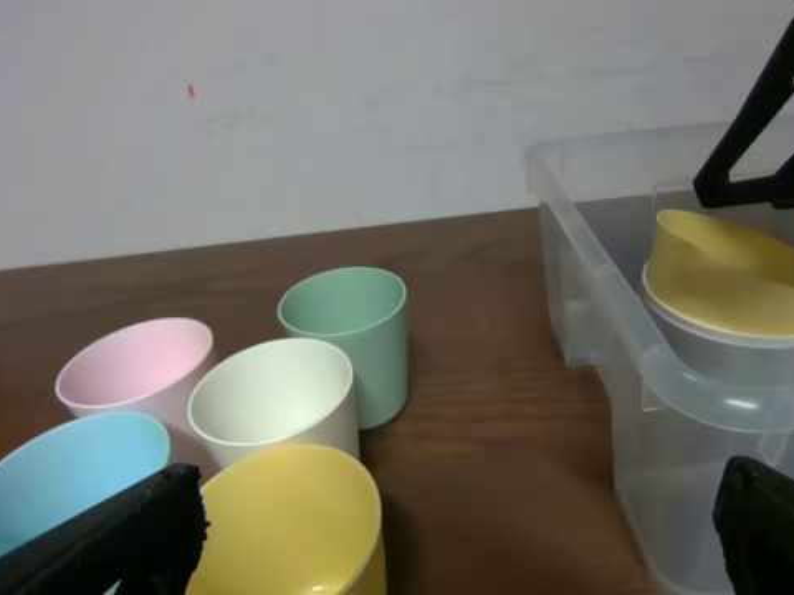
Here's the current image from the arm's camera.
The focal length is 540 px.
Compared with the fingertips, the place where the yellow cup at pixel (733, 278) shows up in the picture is higher.
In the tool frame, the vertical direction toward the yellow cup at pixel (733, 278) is down.
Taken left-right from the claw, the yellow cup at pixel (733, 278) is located 15.7 cm to the right.
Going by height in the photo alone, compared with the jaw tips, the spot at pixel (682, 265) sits higher.
